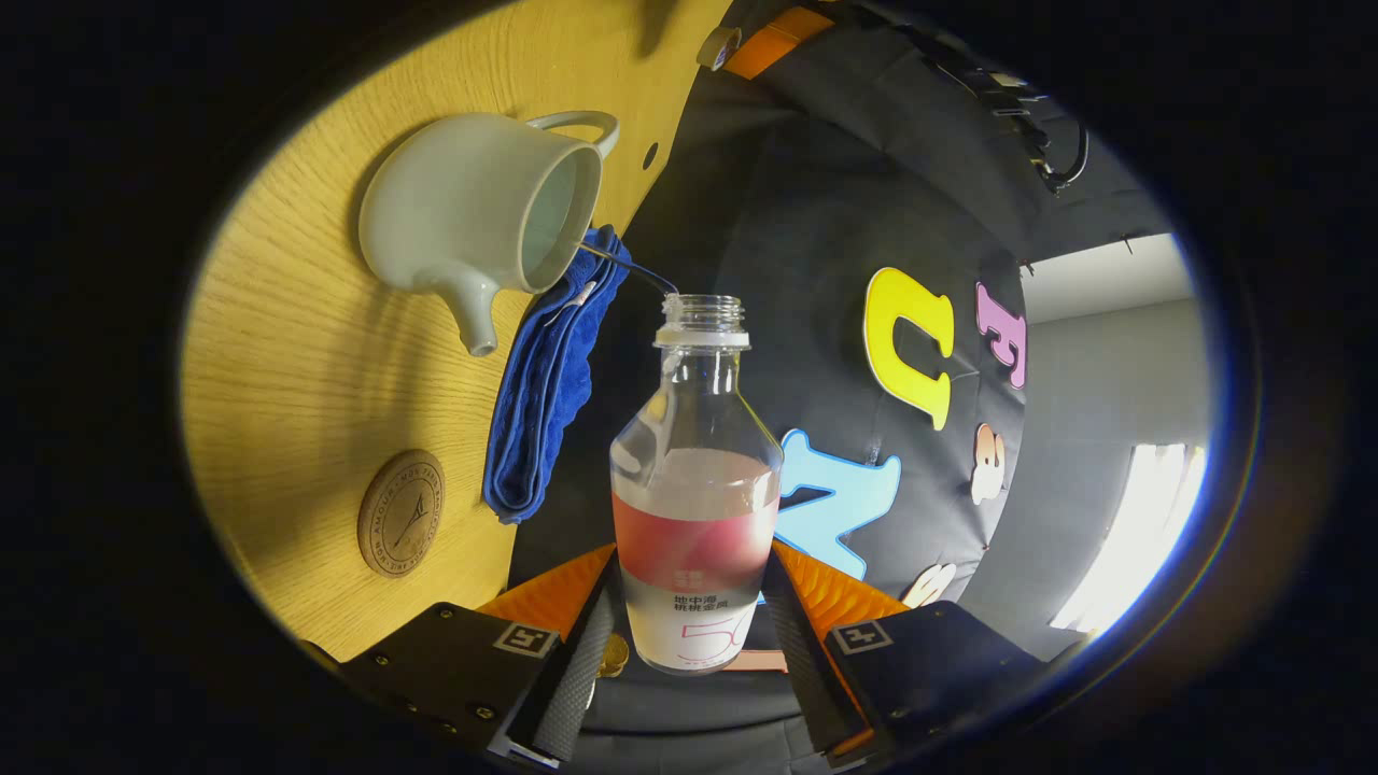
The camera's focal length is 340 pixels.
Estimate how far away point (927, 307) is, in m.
0.61
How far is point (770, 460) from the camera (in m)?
0.10
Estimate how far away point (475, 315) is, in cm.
6.8
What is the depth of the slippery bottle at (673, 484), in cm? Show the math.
Real size ≈ 5.2 cm
Opposite edges: (612, 484), (778, 484)
Size in pixels = 778 − 612 = 166 px
Depth = focal length × real size / size in pixels = 340 × 5.2 / 166 = 10.7 cm
